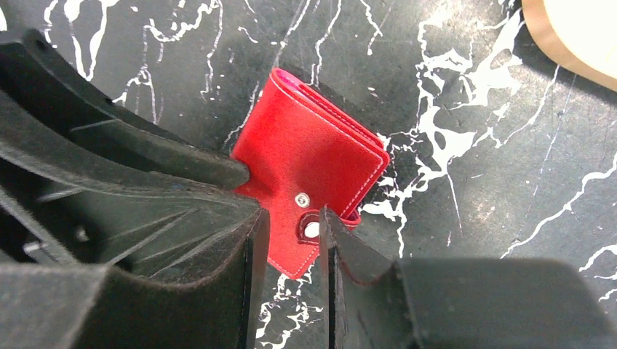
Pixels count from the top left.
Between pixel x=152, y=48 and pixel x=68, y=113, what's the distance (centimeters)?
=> 8.7 cm
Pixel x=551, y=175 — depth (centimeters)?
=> 14.4 cm
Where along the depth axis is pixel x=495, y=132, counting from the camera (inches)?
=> 5.8 in
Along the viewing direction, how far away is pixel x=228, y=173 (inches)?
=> 7.2 in
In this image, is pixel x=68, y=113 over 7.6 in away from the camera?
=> nope
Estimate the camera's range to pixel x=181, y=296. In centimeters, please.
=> 4.8 cm
